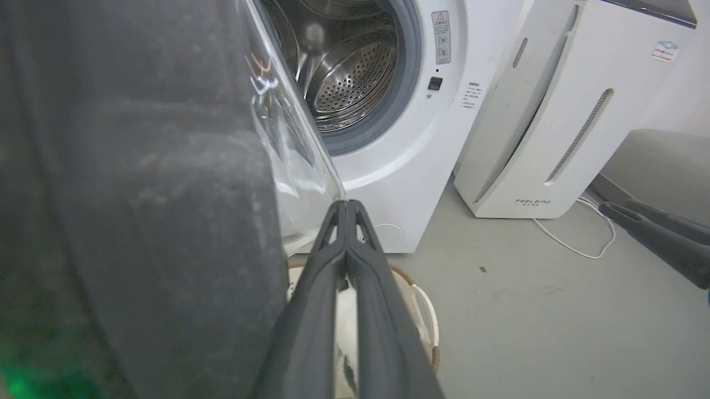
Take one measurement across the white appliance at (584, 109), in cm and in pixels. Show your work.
Actual size: about 40.5 cm
Opposite edges: (510, 61), (625, 136)
Size in pixels = sqrt((625 - 510)^2 + (136 - 61)^2) = 137 px
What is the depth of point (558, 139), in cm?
75.7
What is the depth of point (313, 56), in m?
0.76
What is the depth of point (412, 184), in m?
0.60
